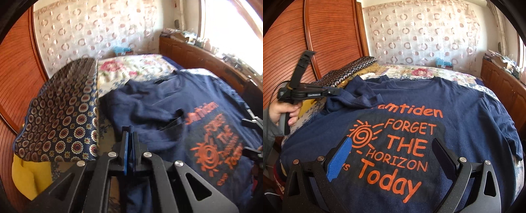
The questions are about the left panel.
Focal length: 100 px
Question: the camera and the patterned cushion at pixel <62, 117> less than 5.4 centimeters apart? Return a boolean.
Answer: False

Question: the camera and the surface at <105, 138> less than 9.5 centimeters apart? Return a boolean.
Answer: False

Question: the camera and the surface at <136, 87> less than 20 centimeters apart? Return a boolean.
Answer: False

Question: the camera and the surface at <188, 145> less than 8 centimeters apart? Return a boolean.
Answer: False

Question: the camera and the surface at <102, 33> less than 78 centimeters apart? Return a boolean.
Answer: False

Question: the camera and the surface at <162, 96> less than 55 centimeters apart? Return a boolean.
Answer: True

